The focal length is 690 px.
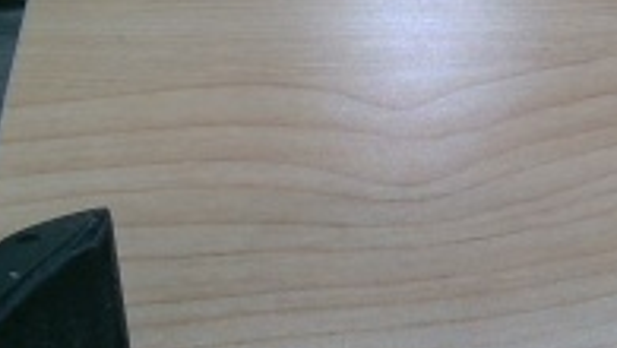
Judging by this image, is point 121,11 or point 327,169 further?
point 121,11

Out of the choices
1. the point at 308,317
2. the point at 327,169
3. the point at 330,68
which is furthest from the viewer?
the point at 330,68

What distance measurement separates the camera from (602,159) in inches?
6.12

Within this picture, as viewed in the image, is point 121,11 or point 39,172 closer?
point 39,172

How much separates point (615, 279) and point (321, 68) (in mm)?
88

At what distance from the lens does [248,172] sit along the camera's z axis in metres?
0.154

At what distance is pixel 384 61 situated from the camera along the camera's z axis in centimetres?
17.9

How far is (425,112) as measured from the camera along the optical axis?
0.167 meters

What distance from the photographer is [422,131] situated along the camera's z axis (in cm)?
16.2

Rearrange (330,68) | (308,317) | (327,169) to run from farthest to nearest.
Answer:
(330,68), (327,169), (308,317)

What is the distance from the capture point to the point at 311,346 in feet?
0.410

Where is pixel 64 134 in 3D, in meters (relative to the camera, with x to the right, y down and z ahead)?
(-0.054, -0.008, 0.162)

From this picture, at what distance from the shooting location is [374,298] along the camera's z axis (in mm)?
131

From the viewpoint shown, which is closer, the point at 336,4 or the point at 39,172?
the point at 39,172

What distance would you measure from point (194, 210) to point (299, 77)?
0.156ft

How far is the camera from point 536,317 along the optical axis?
0.128 m

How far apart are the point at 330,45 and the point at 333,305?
7.9 centimetres

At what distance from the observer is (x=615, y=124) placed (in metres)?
0.164

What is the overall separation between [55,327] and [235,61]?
11.3 cm

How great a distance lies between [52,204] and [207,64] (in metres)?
0.053

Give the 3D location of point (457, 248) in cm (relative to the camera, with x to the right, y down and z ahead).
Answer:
(3.1, 1.5, 13.9)

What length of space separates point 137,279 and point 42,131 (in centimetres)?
4.8

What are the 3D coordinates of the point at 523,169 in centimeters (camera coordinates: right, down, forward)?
(5.0, -0.1, 15.4)
